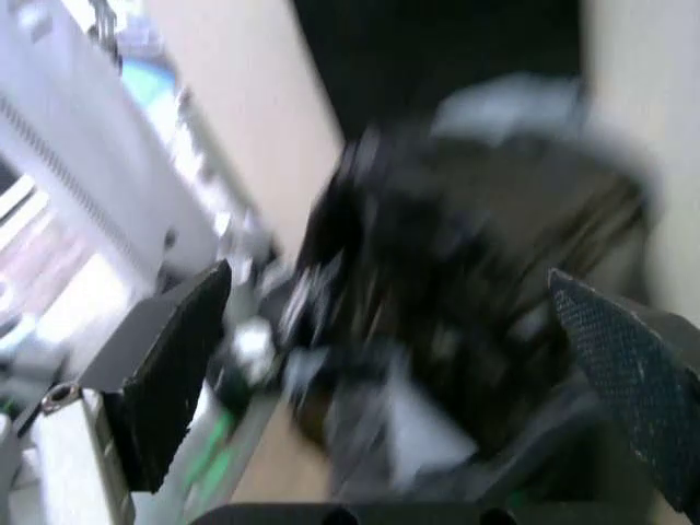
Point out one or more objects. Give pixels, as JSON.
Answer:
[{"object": "blurred garbage bag", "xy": [461, 284]}]

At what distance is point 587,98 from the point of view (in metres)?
0.357
